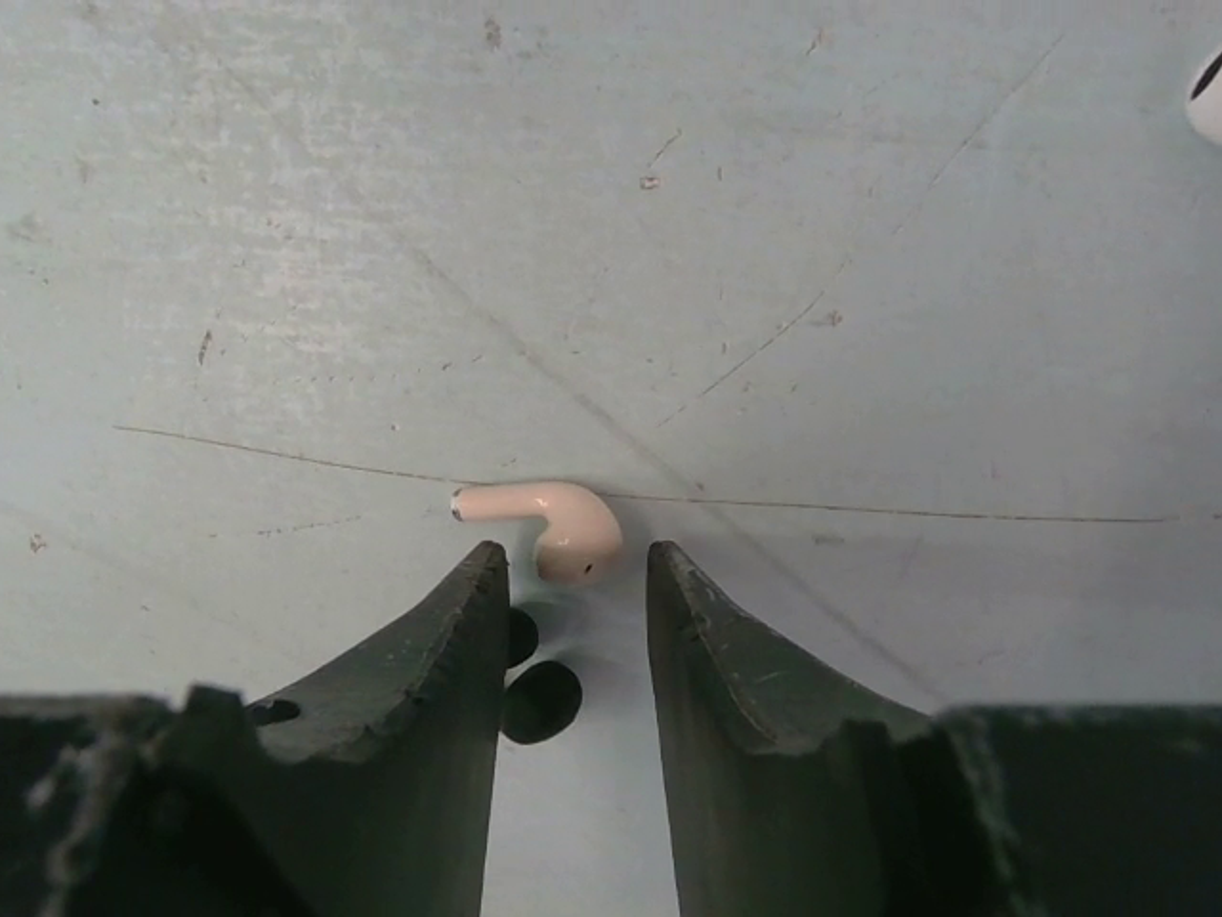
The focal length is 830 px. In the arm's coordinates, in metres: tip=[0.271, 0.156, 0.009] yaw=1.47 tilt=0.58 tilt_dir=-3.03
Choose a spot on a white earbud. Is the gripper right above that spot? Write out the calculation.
White earbud: pixel (577, 545)
Where the gripper would land: (571, 558)
Error right in the picture ≈ 0.002 m
Error up in the picture ≈ 0.003 m
Picture right, in the arm's axes = (cos(yaw), sin(yaw)) = (cos(1.47), sin(1.47)) = (0.101, 0.995)
Picture up, in the arm's axes = (-sin(yaw), cos(yaw)) = (-0.995, 0.101)
Move = error right × picture right + error up × picture up = 0.002 × (0.101, 0.995) + 0.003 × (-0.995, 0.101) = (-0.003, 0.002) m
New position = tip + move = (0.271, 0.156) + (-0.003, 0.002) = (0.268, 0.158) m
Length of the move = √((-0.003)² + 0.002²) = 0.004 m
Lined up (within 0.02 m)? 0.004 < 0.02, so yes
